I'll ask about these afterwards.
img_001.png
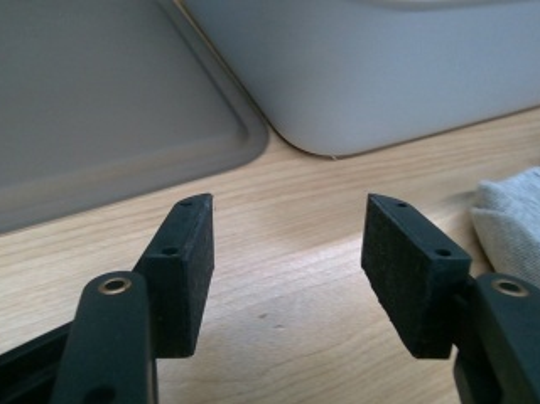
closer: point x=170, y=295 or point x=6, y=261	Point x=170, y=295.
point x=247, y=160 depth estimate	17 centimeters.
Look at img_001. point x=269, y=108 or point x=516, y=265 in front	Point x=516, y=265.
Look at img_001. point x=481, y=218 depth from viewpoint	16 centimeters.
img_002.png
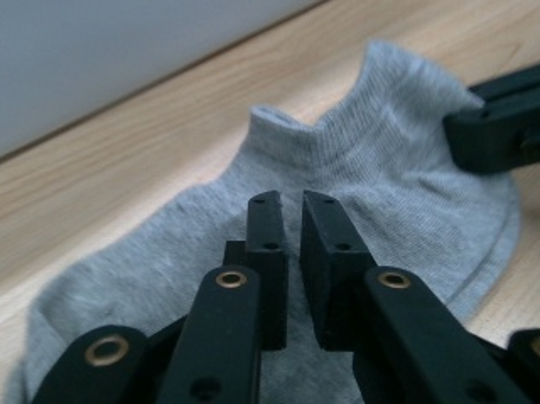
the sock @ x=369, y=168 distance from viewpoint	11 centimeters.
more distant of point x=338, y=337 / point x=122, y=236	Point x=122, y=236.
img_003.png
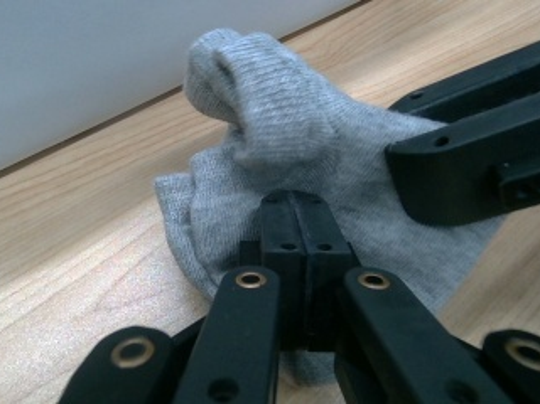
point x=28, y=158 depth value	13 centimeters.
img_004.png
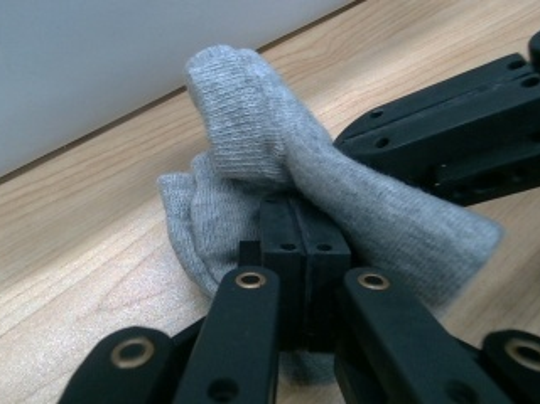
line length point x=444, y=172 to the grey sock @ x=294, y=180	3 centimeters.
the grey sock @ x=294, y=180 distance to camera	8 centimeters.
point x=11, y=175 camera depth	13 centimeters.
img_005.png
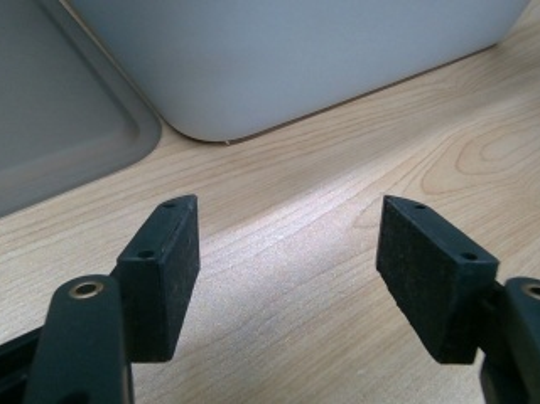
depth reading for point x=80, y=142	16 centimeters.
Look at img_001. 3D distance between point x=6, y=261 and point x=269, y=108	13 centimeters.
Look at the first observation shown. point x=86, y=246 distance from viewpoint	13 centimeters.
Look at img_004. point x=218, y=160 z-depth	8 centimeters.
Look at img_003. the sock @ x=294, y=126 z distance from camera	8 centimeters.
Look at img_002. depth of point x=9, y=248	11 centimeters.
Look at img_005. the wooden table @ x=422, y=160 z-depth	20 centimeters.
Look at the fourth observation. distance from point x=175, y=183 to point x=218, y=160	2 centimeters.
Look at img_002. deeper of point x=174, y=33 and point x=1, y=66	Point x=174, y=33.
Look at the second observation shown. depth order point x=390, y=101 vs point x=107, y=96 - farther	Point x=107, y=96.
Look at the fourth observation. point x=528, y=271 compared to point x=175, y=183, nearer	Point x=175, y=183.
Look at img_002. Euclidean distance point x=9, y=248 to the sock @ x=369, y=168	11 centimeters.
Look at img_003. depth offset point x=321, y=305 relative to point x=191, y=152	-8 centimeters.
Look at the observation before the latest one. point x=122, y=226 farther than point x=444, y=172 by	5 centimeters.
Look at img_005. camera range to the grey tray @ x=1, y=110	17 centimeters.
